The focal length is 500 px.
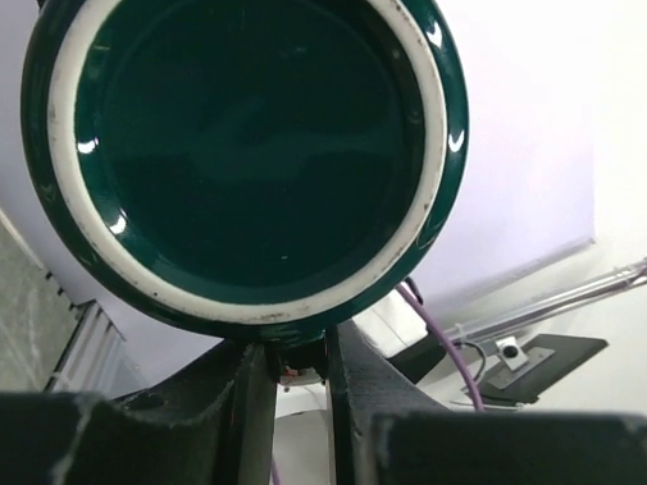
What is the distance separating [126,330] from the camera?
32.76 inches

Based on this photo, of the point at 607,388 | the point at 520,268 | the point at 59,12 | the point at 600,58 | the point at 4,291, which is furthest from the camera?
the point at 607,388

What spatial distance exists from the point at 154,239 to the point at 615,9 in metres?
0.880

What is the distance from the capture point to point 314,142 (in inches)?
4.12

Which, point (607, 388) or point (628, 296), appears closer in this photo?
point (628, 296)

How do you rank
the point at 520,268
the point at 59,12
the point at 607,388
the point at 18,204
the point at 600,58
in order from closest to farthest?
the point at 59,12 → the point at 18,204 → the point at 600,58 → the point at 520,268 → the point at 607,388

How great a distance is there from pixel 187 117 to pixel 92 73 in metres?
0.019

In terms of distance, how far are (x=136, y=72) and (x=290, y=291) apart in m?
0.054

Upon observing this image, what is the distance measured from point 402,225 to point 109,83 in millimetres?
65

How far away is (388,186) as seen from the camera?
10.6cm

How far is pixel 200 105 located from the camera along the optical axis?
10.2 centimetres

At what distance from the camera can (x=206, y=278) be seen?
0.350 ft

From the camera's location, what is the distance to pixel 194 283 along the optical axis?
10.4 centimetres

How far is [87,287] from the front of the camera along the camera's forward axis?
777mm

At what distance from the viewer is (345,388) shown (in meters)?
0.081

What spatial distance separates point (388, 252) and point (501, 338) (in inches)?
34.22

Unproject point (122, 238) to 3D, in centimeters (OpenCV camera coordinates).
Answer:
(-4.1, -0.1, 10.2)

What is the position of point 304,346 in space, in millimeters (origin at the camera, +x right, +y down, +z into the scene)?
(-4, 22, 104)

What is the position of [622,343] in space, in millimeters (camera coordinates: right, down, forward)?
(636, 215, 1055)

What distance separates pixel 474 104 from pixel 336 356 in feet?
2.398

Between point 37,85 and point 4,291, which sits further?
point 4,291

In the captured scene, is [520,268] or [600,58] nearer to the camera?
[600,58]

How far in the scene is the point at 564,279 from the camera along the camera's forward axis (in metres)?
0.994
